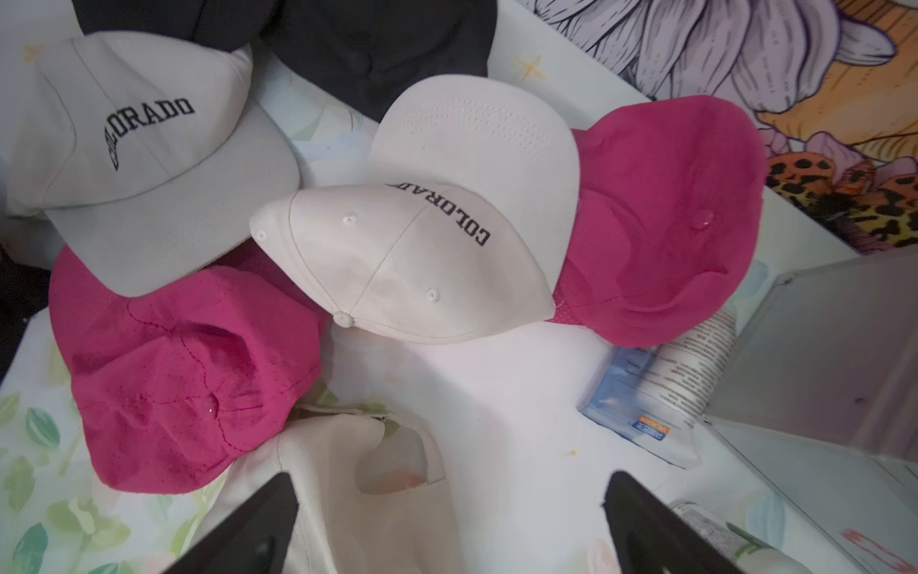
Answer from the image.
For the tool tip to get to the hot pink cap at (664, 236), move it 16 centimetres to the right, 2 centimetres up and 17 centimetres forward.
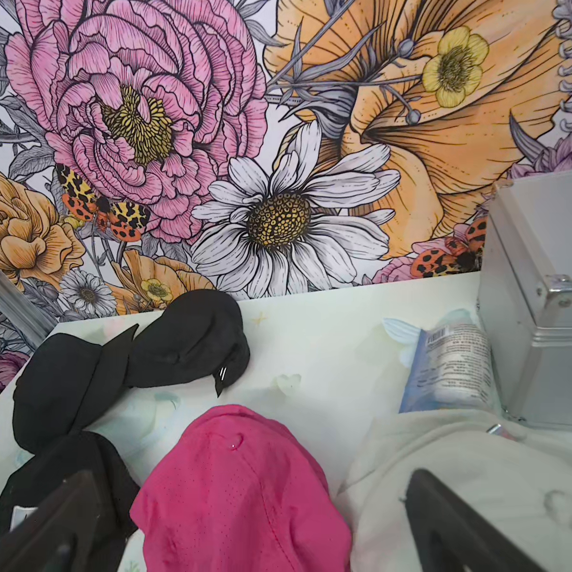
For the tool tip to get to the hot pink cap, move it 2 centimetres to the left, 16 centimetres down and 9 centimetres forward.
